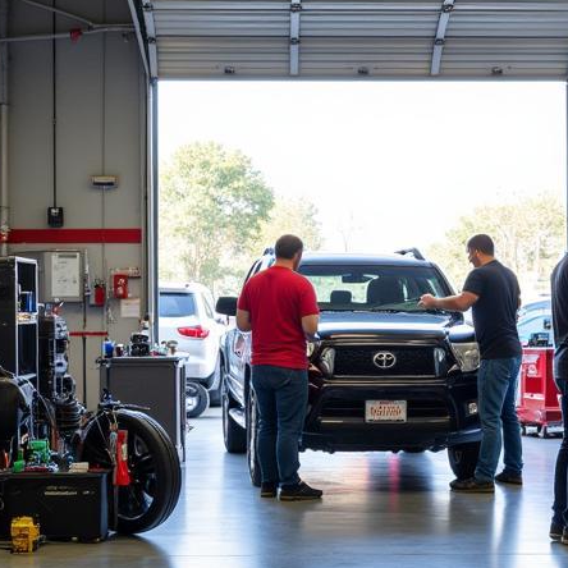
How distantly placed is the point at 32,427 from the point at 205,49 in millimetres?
9687

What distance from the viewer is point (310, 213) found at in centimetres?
4364

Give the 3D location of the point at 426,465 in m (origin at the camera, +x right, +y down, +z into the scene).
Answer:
(1.18, 1.50, 10.49)

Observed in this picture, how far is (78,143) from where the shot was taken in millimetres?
16590

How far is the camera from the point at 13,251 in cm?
1641

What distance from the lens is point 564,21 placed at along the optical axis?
15705mm

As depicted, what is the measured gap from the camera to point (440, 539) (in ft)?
22.4

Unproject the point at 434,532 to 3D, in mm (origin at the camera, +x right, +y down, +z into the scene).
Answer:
(835, 1381, 7039)

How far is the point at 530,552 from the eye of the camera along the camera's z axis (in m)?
6.35

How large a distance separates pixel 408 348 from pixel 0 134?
9.43 m

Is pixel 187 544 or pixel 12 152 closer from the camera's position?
pixel 187 544

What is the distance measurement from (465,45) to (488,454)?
28.8 feet

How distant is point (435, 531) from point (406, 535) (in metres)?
0.22

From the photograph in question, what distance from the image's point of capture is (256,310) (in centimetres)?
819

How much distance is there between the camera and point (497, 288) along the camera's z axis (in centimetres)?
850

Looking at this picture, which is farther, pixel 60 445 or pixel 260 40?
pixel 260 40

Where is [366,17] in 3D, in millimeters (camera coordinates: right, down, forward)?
(1026, -3312, 15745)

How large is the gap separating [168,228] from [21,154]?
72.8 feet

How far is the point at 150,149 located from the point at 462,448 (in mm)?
8525

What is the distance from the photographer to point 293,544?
6670mm

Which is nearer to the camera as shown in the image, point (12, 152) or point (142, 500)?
point (142, 500)
